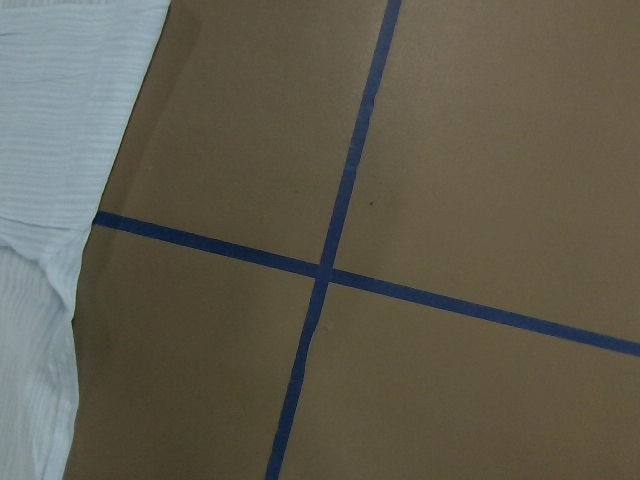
The depth of the spot at pixel (584, 275) is 344 mm.
The depth of the spot at pixel (172, 165) is 322 mm.
The depth of the spot at pixel (474, 247) is 338 mm.
The depth of the spot at pixel (189, 172) is 323 mm.
The depth of the spot at pixel (139, 101) is 322 mm.
The depth of the spot at pixel (534, 141) is 344 mm.
